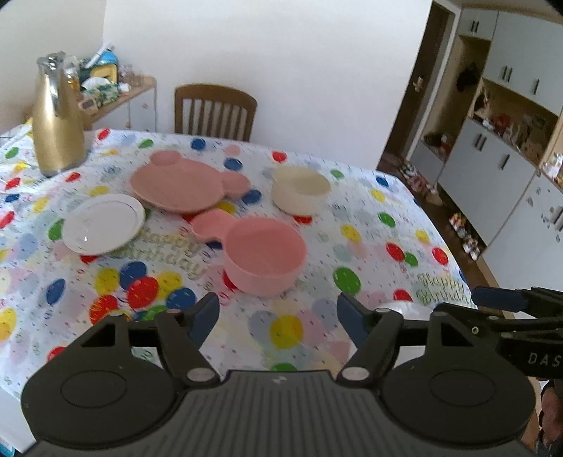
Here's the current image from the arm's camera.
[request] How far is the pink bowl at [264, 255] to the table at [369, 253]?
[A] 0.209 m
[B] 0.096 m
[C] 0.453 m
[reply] A
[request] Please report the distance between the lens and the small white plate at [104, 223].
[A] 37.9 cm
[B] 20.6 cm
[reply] A
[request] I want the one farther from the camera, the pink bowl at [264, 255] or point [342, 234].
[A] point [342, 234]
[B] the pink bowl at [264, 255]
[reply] A
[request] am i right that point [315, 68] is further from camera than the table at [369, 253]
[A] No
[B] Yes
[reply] B
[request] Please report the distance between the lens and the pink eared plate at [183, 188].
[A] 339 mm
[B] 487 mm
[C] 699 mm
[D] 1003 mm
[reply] B
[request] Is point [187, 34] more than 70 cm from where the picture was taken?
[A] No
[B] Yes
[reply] B
